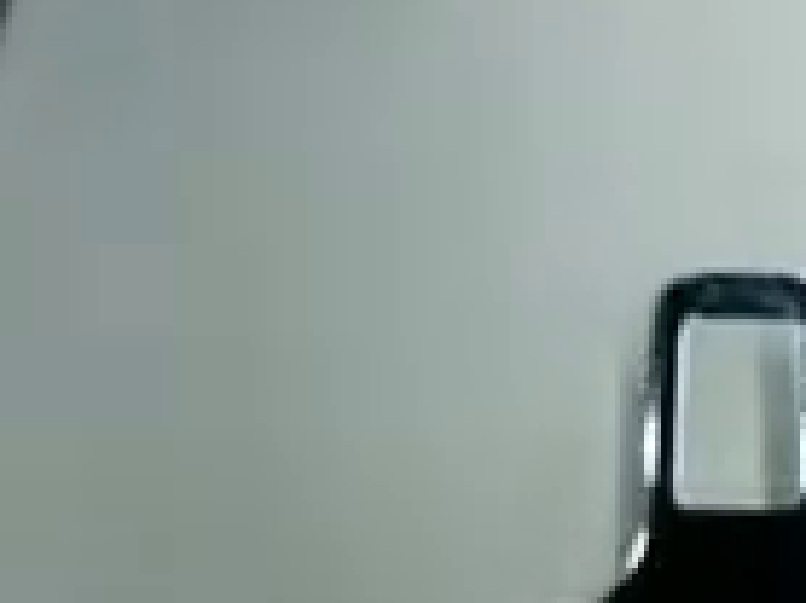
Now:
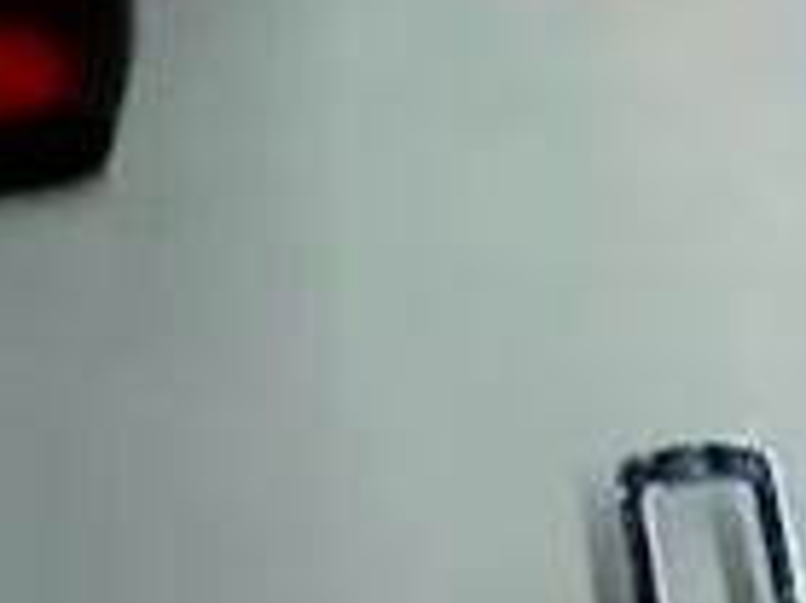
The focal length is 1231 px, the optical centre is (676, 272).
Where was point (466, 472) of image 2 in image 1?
out of view
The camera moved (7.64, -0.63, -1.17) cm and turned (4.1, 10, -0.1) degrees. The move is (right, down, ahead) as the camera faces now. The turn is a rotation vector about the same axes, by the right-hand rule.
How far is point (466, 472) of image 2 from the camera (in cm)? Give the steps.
Match in image 1: out of view, so can't triangulate
Depth by eye ~ 17.0 cm
